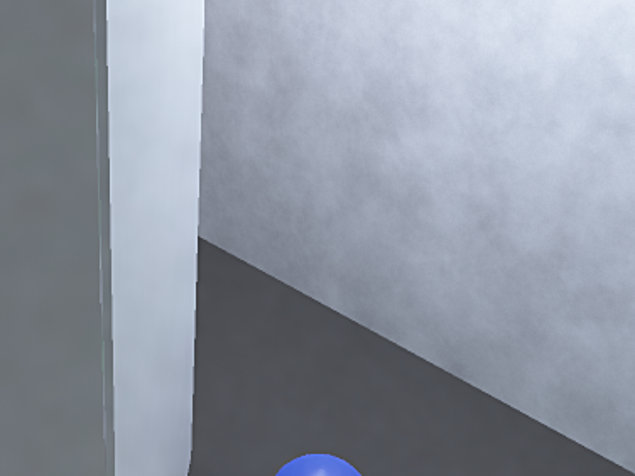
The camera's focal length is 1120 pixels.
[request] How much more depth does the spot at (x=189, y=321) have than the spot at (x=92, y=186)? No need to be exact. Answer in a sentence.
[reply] With the spot at (x=92, y=186) set to zero depth, the spot at (x=189, y=321) sits at 12 inches.
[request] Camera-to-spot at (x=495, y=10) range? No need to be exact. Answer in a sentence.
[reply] Looking through the camera, the spot at (x=495, y=10) is about 35 inches away.
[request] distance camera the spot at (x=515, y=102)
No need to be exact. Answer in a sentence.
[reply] The camera sees the spot at (x=515, y=102) at a depth of 36 inches.
